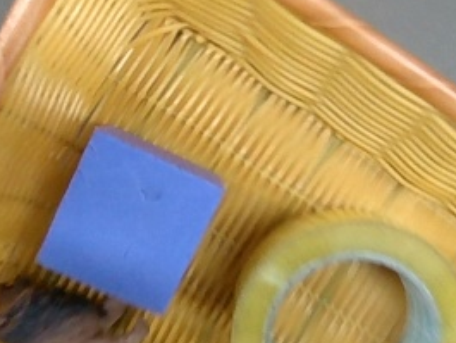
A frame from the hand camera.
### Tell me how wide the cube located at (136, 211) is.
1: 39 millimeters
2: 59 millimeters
2

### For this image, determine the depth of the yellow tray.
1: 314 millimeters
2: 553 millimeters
1

